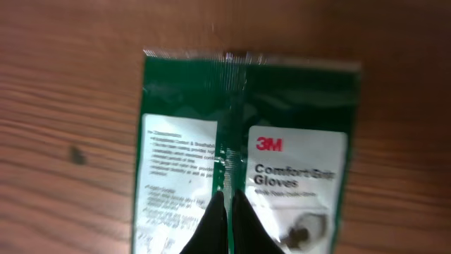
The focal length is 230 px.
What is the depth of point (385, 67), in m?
0.146
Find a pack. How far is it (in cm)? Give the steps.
Position in the image: (246, 122)
Edges: (137, 151), (349, 161)
Size in pixels = √((349 − 137)² + (161 − 151)²) = 212 px
Actual size ≈ 13.9 cm
Depth = focal length × actual size / size in pixels = 230 × 13.9 / 212 = 15.1 cm
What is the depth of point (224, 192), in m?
0.141
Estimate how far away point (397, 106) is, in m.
0.147
